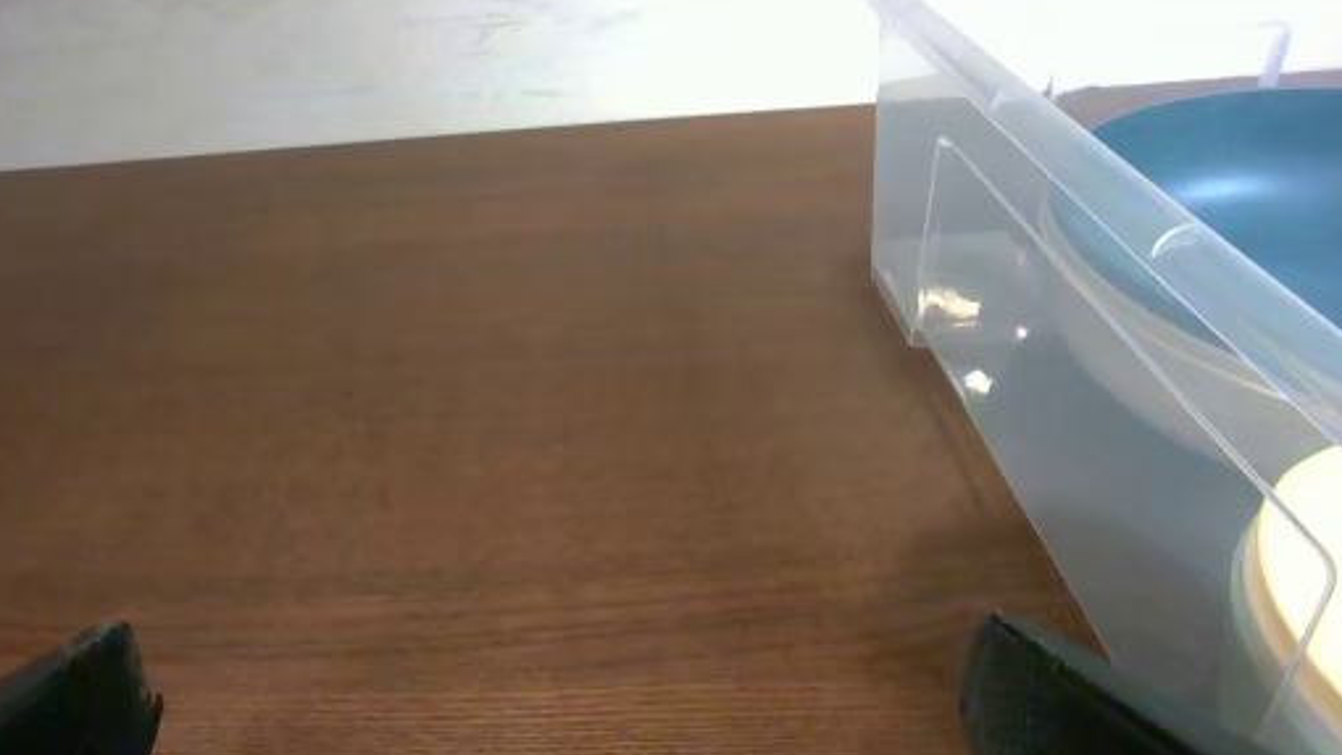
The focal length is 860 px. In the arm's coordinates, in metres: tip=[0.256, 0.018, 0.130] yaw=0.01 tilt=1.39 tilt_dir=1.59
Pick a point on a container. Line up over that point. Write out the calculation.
Container: at (1198, 451)
Spot straight below the gripper: below the picture
Error right in the picture: about 0.134 m
Error up in the picture: about 0.079 m
Picture right, in the arm's axes = (cos(yaw), sin(yaw)) = (cos(0.01), sin(0.01)) = (1.000, 0.010)
Picture up, in the arm's axes = (-sin(yaw), cos(yaw)) = (-0.010, 1.000)
Move = error right * picture right + error up * picture up = 0.134 * (1.000, 0.010) + 0.079 * (-0.010, 1.000) = (0.133, 0.080) m
Target = tip + move = (0.256, 0.018) + (0.133, 0.080) = (0.389, 0.098) m
Distance to move = sqrt(0.133^2 + 0.080^2) = 0.155 m
Lined up already (within 0.02 m)? 0.155 >= 0.02, so no
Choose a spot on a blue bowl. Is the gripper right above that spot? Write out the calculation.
Blue bowl: at (1280, 161)
Spot straight below the gripper: below the picture
Error right in the picture: about 0.292 m
Error up in the picture: about 0.276 m
Picture right, in the arm's axes = (cos(yaw), sin(yaw)) = (cos(0.01), sin(0.01)) = (1.000, 0.010)
Picture up, in the arm's axes = (-sin(yaw), cos(yaw)) = (-0.010, 1.000)
Move = error right * picture right + error up * picture up = 0.292 * (1.000, 0.010) + 0.276 * (-0.010, 1.000) = (0.289, 0.279) m
Target = tip + move = (0.256, 0.018) + (0.289, 0.279) = (0.545, 0.297) m
Distance to move = sqrt(0.289^2 + 0.279^2) = 0.402 m
Lined up (within 0.02 m)? 0.402 >= 0.02, so no
